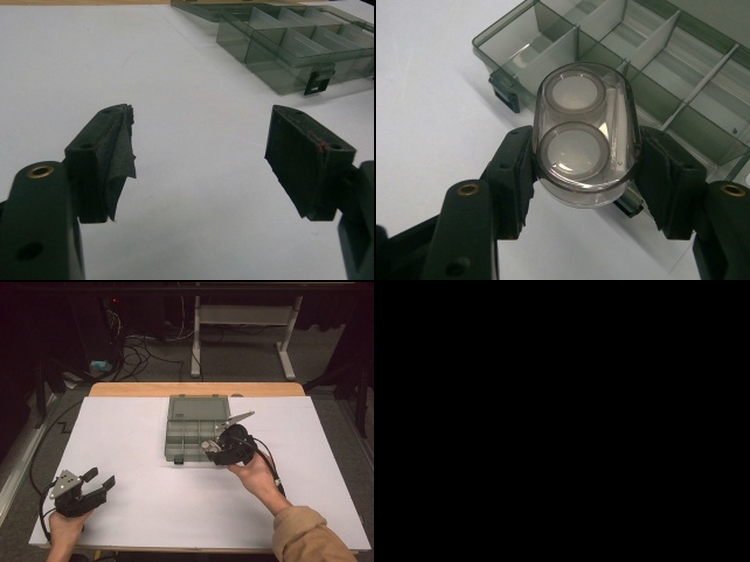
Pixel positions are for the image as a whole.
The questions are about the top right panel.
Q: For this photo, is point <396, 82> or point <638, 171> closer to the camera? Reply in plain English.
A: Looking at point <396, 82> and point <638, 171>, the camera sits closer to point <638, 171>.
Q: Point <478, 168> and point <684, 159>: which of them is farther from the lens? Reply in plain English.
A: For point <478, 168> versus point <684, 159>, the deeper object is point <478, 168>.
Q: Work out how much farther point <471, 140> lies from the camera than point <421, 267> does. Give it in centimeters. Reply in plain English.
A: Seen from the camera, point <471, 140> lies further off than point <421, 267> by about 14.6 cm.
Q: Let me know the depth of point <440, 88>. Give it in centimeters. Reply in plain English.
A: The distance between the lens and point <440, 88> is 22.6 cm.
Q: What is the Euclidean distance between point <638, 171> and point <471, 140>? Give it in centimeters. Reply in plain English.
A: The direct distance between point <638, 171> and point <471, 140> works out to 15.6 cm.
